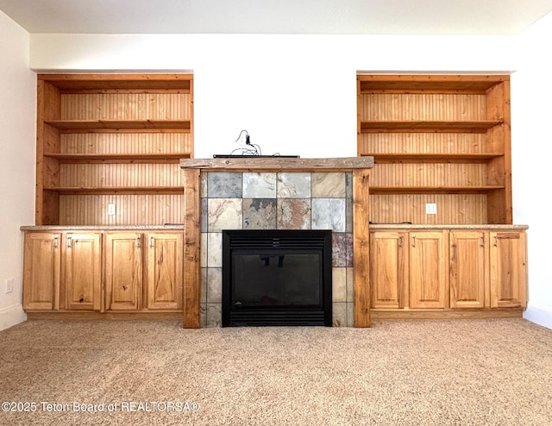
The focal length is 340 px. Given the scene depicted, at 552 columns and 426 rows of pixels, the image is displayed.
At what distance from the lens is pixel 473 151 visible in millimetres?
3895

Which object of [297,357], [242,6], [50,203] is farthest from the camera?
[50,203]

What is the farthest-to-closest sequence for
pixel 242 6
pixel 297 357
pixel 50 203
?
pixel 50 203 → pixel 242 6 → pixel 297 357

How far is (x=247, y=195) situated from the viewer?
3.03 meters

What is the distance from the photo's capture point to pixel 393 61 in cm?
349

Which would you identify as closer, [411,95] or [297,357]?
[297,357]

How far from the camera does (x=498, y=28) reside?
3.36 metres

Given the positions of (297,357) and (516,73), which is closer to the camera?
(297,357)

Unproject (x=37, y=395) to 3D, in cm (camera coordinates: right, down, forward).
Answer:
(-122, 93, 175)

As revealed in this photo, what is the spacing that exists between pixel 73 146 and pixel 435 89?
13.6ft

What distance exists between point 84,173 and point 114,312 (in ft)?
5.50

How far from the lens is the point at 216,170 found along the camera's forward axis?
303cm

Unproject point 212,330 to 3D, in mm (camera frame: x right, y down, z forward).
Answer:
(-531, 987, 2865)

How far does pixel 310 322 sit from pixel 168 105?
2.82 metres

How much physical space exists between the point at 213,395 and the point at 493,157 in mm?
3686

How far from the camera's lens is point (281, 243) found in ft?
9.97

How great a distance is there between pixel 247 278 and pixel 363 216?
115 cm

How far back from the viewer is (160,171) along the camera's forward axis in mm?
3918

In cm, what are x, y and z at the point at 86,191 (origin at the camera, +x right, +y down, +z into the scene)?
(-212, -24, 383)

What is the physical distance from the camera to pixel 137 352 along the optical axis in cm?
236

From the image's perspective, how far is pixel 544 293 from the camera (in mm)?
3111

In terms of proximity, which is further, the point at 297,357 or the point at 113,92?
the point at 113,92

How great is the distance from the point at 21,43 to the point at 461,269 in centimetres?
476
